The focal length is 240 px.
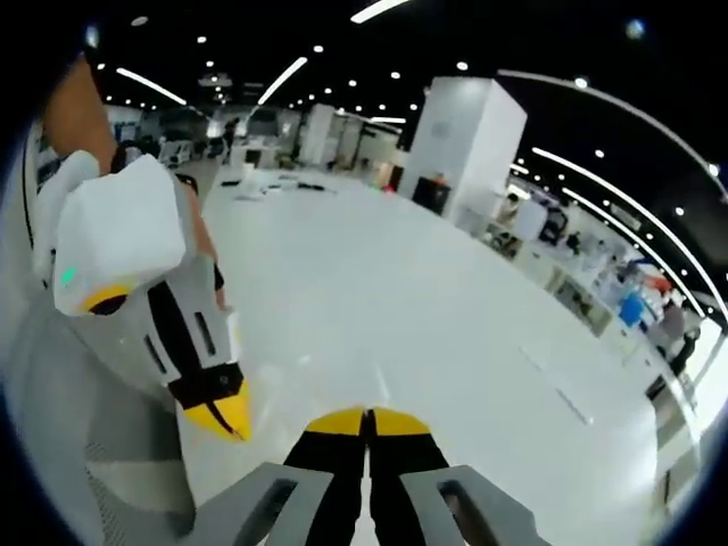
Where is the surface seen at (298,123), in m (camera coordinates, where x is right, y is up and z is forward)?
(-1.231, 3.067, 3.537)

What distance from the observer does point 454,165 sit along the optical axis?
1964 mm

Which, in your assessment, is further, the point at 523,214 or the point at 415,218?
the point at 523,214

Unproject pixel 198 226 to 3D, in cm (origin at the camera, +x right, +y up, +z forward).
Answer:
(-9.5, 3.6, 10.9)

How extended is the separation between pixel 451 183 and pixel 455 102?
0.921 m

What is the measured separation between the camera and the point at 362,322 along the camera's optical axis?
36.8 cm

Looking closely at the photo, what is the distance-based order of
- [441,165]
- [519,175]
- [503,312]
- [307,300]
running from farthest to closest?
[519,175], [441,165], [503,312], [307,300]

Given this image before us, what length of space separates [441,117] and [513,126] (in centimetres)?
79.8

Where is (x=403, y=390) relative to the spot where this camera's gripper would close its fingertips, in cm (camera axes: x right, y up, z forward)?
(3.6, -7.1, 15.2)

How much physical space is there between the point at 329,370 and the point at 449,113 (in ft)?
8.567

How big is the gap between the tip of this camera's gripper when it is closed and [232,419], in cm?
10.8

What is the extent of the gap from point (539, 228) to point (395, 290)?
6.420 ft

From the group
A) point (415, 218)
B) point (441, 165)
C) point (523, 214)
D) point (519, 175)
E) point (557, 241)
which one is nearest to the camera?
point (415, 218)

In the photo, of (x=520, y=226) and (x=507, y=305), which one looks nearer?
(x=507, y=305)

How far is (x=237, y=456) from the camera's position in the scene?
15.8cm

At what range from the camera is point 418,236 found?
2.701ft

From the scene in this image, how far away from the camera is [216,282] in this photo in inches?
4.71

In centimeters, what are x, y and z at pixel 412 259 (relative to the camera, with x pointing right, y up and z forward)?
(12.4, 7.9, 62.4)

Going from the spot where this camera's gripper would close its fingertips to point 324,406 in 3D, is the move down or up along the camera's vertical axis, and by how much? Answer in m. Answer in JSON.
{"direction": "down", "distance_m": 0.071}

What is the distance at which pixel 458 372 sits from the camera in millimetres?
329

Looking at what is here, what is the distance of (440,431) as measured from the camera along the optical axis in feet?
0.784

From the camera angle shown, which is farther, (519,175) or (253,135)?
(519,175)

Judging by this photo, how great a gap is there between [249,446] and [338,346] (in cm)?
17.6

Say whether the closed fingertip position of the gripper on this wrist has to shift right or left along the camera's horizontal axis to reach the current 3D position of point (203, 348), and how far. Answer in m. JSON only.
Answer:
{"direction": "left", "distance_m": 0.108}

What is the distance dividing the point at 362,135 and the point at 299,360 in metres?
4.942

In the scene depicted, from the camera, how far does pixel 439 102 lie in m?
1.910

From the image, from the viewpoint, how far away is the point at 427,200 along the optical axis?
2135mm
